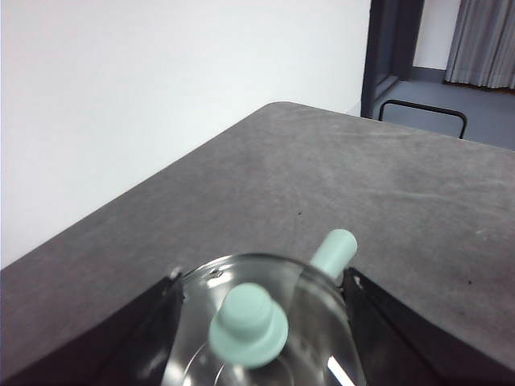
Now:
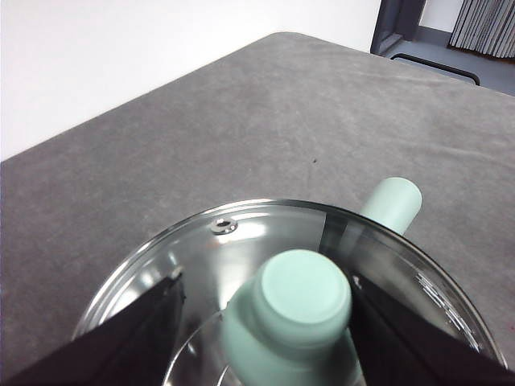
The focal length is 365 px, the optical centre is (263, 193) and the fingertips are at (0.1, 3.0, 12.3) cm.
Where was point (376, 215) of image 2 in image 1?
[319, 260]
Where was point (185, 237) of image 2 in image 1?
[191, 283]
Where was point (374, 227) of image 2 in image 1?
[309, 270]
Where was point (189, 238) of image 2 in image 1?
[193, 283]
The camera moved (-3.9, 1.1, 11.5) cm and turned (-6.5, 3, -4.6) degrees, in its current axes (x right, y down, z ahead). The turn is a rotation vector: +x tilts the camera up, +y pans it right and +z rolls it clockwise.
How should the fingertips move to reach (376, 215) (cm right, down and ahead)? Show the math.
Same point in image 1: (319, 260)
Lens distortion: small
Without the rotation = (319, 260) rotated by (6.5, -3, 4.6) degrees = (295, 221)
Shift in x = 295 − 376 = -81 px
Pixels from centre = 295 − 263 = 32 px
Depth = (focal length × move right − pixels from centre × move ahead) / shift = (365 × (-3.9) − 32 × 11.5) / (-81) = (-1423.5 − 368) / (-81) = -1791.5 / (-81) = 22.1 cm
Right of the camera = (x − centre x) × depth / focal length = (376 − 263) × 22.1 / 365 = 6.8 cm
Down from the camera = (y − centre y) × depth / focal length = (215 − 193) × 22.1 / 365 = 1.3 cm
Offset = (right, down, depth) − fingertips = (6.8, 1.3, 22.1) − (0.1, 3.0, 12.3) = (6.7, -1.7, 9.8) cm
Between the fingers? no
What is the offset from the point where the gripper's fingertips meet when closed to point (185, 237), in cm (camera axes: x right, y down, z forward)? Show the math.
Same point in image 1: (191, 283)
Lens distortion: small
Without the rotation = (191, 283) rotated by (6.5, -3, 4.6) degrees = (167, 234)
Shift in x = 167 − 185 = -18 px
Pixels from centre = 167 − 263 = -96 px
Depth = (focal length × move right − pixels from centre × move ahead) / shift = (365 × (-3.9) − (-96) × 11.5) / (-18) = (-1423.5 − (-1104)) / (-18) = -319.5 / (-18) = 17.8 cm
Right of the camera = (x − centre x) × depth / focal length = (185 − 263) × 17.8 / 365 = -3.8 cm
Down from the camera = (y − centre y) × depth / focal length = (237 − 193) × 17.8 / 365 = 2.1 cm
Offset = (right, down, depth) − fingertips = (-3.8, 2.1, 17.8) − (0.1, 3.0, 12.3) = (-3.9, -0.9, 5.5) cm
Between the fingers? no
